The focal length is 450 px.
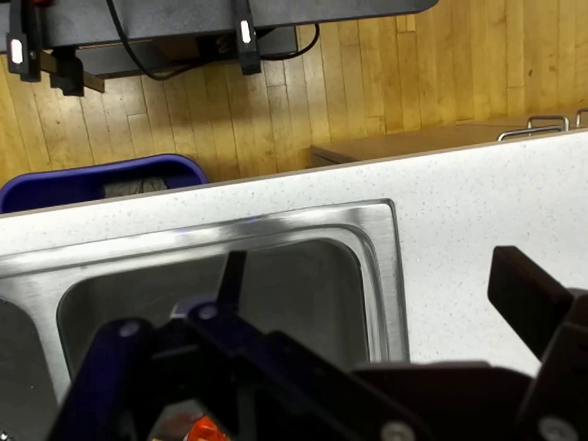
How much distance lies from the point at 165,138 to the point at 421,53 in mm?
795

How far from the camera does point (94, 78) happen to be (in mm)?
569

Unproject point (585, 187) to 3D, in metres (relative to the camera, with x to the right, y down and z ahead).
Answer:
(0.363, -0.042, 0.563)

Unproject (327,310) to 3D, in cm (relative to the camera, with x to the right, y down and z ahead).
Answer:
(5.1, 13.6, 67.6)

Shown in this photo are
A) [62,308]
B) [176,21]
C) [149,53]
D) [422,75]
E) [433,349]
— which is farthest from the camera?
[422,75]

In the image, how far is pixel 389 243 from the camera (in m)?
0.537

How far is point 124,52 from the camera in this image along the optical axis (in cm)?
114.0

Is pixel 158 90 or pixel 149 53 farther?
pixel 158 90

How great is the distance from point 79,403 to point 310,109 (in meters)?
1.298

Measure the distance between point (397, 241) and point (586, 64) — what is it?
4.240 feet

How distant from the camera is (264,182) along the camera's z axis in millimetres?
499

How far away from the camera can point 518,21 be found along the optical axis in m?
1.349

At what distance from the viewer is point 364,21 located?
4.220 ft

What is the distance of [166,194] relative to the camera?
0.486 meters

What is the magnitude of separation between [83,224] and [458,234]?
1.423 feet

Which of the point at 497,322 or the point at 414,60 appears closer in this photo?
the point at 497,322

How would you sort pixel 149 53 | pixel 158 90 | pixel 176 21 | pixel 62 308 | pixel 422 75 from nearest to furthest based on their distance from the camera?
pixel 176 21, pixel 62 308, pixel 149 53, pixel 158 90, pixel 422 75

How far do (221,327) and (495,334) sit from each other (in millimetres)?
574

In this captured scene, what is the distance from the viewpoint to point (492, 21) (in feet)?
4.385

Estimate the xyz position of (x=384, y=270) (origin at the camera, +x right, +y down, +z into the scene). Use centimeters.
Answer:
(11.0, 6.0, 54.5)

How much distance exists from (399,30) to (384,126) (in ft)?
0.909

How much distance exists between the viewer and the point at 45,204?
0.866 m

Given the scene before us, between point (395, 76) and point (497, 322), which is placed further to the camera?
point (395, 76)
